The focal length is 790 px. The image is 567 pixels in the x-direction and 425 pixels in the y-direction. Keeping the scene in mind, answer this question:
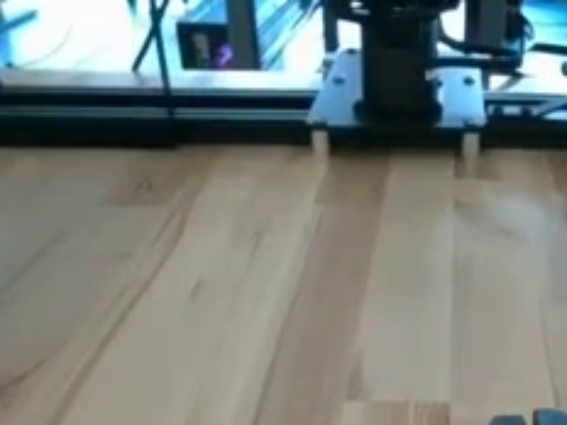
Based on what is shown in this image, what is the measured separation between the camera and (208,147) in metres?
0.60

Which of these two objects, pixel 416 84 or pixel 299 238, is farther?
pixel 416 84

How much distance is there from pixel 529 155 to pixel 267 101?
0.20 meters

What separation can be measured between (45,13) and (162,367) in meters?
3.81

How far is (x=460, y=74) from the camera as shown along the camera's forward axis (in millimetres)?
633

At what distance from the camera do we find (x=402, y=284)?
40.4 centimetres

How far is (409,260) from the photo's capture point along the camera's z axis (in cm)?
42.7

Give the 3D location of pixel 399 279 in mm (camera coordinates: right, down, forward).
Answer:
(60, 35, 409)

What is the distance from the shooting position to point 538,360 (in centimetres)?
33.2

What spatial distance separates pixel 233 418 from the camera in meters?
0.32

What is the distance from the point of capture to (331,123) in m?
0.57

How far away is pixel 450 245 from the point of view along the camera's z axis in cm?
43.8

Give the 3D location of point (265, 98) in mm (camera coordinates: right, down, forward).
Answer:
(-11, -85, 636)

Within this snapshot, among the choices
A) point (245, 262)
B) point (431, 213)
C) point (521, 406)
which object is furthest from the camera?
point (431, 213)

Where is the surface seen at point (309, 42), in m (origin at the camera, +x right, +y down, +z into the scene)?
(0.090, -0.509, 2.508)

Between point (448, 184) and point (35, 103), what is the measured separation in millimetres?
328

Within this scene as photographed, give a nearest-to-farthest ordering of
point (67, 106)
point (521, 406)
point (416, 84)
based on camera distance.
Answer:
1. point (521, 406)
2. point (416, 84)
3. point (67, 106)

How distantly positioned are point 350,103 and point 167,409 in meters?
0.32

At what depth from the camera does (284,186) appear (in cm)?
52.6

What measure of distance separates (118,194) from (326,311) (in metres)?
0.20

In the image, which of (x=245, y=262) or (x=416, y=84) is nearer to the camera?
(x=245, y=262)

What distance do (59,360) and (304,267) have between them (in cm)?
12.8

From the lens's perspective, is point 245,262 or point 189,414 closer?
point 189,414
